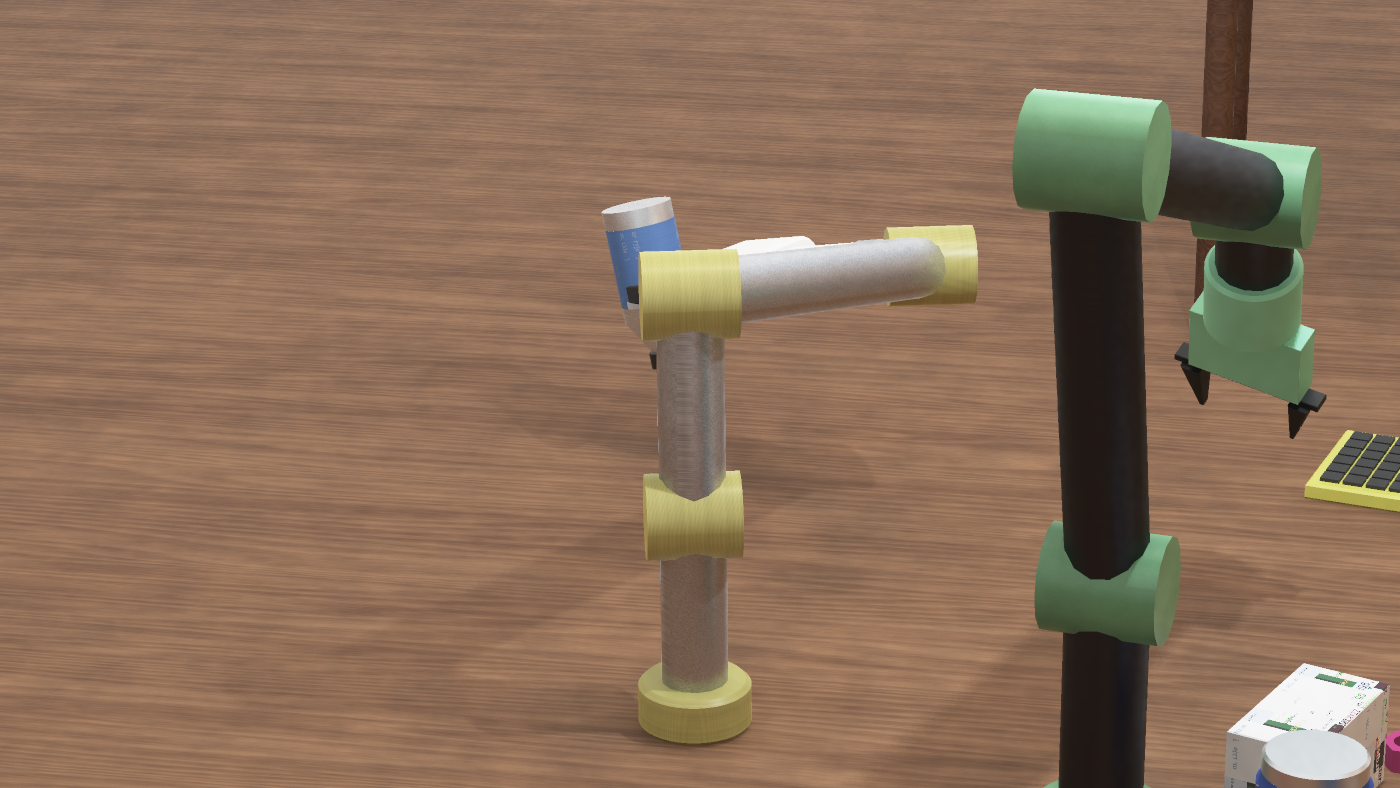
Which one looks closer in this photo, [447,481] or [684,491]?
[684,491]

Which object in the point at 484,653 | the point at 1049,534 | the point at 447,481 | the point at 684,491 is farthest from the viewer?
the point at 447,481

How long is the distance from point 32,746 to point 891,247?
729mm

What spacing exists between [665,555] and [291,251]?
3.773 feet

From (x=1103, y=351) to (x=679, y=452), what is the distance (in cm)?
39.4

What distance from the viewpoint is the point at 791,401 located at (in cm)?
309.4

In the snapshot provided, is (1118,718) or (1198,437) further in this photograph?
(1198,437)

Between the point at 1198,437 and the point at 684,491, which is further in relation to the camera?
the point at 1198,437

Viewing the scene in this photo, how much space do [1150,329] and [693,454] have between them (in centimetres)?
94.9

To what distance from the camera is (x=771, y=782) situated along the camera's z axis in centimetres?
242.1

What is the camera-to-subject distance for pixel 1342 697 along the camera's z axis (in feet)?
7.770

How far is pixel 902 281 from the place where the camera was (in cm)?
263.6

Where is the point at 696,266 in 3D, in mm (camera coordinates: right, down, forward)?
(-2, -86, 2379)

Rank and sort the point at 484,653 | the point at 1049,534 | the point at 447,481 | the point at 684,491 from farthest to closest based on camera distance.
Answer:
the point at 447,481
the point at 484,653
the point at 684,491
the point at 1049,534

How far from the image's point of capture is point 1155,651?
2.610 m

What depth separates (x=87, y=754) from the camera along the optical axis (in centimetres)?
247.1

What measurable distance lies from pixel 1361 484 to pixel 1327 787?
761 mm

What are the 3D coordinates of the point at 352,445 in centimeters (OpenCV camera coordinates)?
(-29.7, 4.4, 300.7)

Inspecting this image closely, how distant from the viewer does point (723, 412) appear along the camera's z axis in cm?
242.0

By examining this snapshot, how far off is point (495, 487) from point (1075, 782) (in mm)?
777

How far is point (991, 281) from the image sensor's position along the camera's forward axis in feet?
11.104

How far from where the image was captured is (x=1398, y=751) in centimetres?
241.9

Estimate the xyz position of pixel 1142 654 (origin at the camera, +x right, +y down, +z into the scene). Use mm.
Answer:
(284, 167, 2254)
